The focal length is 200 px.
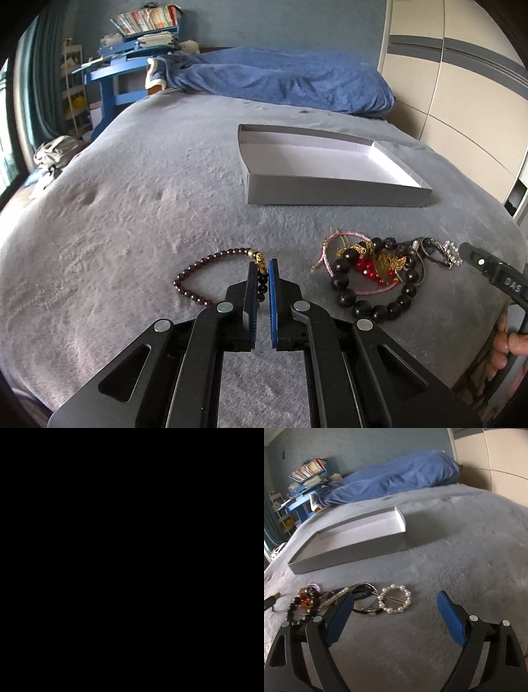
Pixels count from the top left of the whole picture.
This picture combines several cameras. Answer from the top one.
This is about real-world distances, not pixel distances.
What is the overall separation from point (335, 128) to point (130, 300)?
632mm

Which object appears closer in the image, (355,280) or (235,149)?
(355,280)

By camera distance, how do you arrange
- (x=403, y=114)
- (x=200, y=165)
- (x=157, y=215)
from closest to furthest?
(x=157, y=215) < (x=200, y=165) < (x=403, y=114)

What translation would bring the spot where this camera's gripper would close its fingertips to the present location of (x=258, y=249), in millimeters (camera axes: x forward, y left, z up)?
(37, 4, 8)

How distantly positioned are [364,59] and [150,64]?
1922 mm

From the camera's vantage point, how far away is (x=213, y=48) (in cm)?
122.7

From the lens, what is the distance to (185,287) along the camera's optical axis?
0.131 metres

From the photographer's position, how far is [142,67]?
89.5 cm

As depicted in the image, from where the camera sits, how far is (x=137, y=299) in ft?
0.375

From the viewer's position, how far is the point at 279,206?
0.707 ft

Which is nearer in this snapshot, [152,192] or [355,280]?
[355,280]

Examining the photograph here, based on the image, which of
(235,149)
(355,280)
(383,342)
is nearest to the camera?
(383,342)

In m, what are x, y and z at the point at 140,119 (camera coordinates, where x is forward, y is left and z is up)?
(0.436, 0.342, 0.271)

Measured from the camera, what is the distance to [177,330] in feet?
0.209

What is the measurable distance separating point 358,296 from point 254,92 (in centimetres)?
101.9

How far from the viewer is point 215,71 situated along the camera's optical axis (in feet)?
2.709

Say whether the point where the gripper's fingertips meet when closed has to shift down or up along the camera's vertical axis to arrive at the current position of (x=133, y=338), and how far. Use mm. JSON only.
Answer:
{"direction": "down", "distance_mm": 42}

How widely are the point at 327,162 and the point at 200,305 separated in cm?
28.9

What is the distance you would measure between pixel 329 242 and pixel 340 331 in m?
0.122

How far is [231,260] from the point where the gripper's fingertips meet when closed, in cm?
3.5

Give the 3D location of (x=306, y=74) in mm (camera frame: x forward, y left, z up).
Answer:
(925, -242, 807)

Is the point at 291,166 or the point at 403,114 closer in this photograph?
the point at 291,166

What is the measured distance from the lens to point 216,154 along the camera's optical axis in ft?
1.001

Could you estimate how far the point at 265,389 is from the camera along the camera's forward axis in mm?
83

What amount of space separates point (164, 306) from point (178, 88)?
104.3 centimetres

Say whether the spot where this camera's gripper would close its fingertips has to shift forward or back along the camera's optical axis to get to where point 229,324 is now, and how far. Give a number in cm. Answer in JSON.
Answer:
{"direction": "back", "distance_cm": 6.2}

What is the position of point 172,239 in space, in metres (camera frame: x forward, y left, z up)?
(0.164, 0.080, -0.019)
